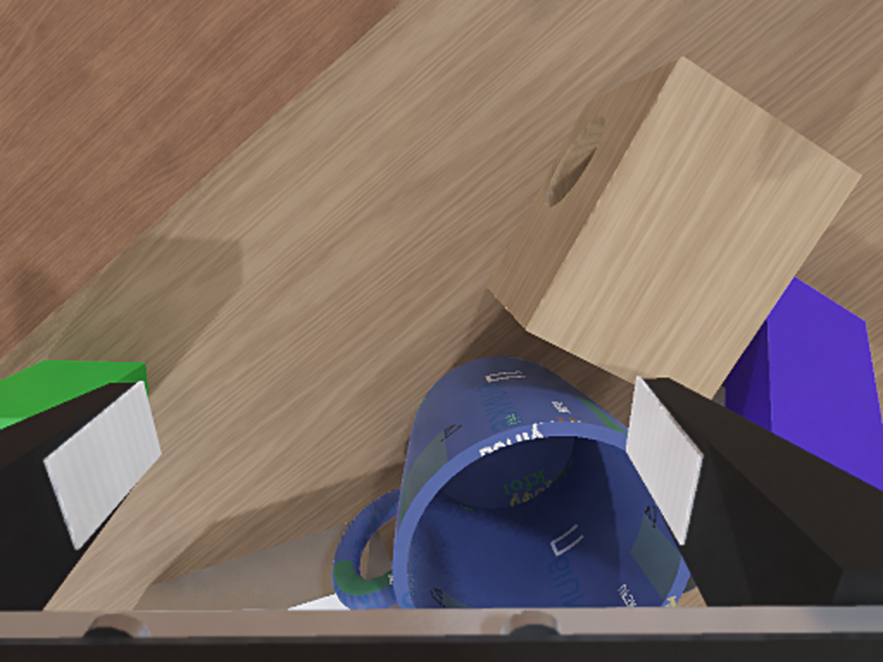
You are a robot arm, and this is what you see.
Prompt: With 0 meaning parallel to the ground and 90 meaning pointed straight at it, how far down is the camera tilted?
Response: 74 degrees

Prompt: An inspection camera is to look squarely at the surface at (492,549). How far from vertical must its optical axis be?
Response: 84 degrees

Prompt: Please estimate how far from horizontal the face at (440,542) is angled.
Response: 84 degrees

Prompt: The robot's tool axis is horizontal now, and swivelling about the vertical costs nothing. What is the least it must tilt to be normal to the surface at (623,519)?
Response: 5 degrees

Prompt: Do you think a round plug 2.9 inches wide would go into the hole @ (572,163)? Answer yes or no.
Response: no

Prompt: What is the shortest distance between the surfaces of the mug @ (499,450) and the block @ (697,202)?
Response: 0.5 inches

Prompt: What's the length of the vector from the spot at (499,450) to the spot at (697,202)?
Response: 5.2 inches

